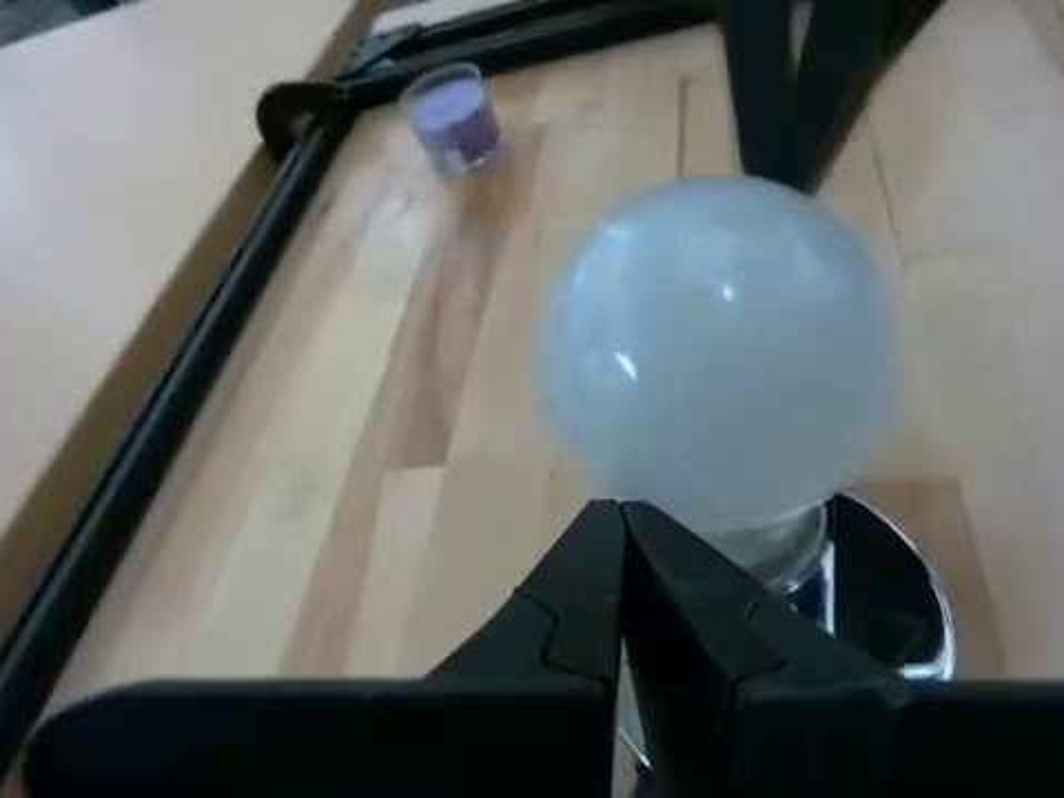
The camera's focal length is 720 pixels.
Question: Which side of the image centre has room free of the bulb, right or left?
Answer: Left.

Question: Sweeping sideways from the photo's centre, which direction gets you to the edge without ever passing the bulb, right or left?
Answer: Left.

